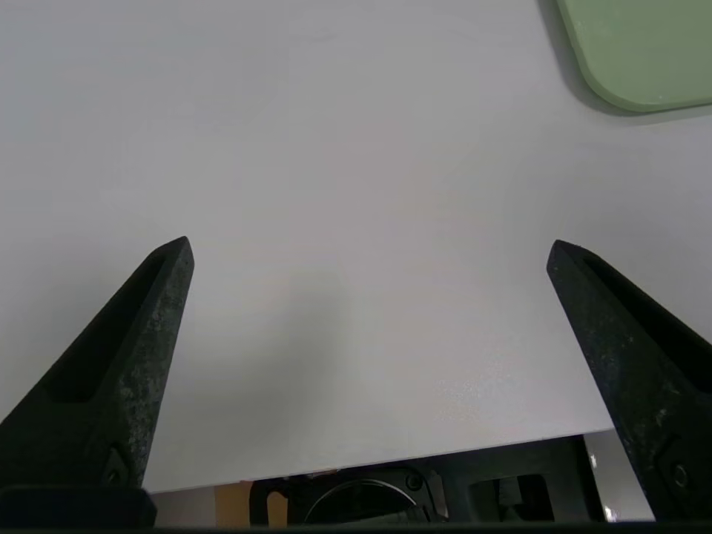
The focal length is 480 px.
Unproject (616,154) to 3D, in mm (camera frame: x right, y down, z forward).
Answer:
(149, -64, 280)

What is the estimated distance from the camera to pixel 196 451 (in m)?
0.234

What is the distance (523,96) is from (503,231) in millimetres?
89

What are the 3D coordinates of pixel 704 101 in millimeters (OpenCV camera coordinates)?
(201, -96, 284)

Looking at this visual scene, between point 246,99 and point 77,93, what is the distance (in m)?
0.111

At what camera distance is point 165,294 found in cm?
9.9

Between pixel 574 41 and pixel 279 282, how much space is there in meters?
0.231

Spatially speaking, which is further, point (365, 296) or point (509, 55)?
point (509, 55)

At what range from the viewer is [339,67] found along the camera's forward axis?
0.300 meters

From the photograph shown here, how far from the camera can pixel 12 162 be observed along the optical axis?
0.283 metres

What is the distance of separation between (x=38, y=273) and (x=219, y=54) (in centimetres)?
17.4

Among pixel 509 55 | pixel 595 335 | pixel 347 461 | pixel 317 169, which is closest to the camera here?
pixel 595 335

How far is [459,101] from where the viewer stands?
0.956 feet

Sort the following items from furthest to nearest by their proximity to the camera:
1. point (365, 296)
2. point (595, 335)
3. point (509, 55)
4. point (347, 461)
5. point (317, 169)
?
point (509, 55) > point (317, 169) > point (365, 296) > point (347, 461) > point (595, 335)

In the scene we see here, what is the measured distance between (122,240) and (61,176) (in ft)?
0.201

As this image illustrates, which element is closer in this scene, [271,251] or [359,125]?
[271,251]

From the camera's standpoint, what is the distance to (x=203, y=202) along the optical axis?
0.274 m

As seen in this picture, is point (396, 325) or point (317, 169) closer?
point (396, 325)

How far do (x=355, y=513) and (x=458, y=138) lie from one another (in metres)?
0.210

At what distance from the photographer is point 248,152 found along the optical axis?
0.283 meters

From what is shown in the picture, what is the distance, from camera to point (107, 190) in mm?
277

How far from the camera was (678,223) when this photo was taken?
0.267 m

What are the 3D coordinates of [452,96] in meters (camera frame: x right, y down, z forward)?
(0.058, -0.103, 0.292)
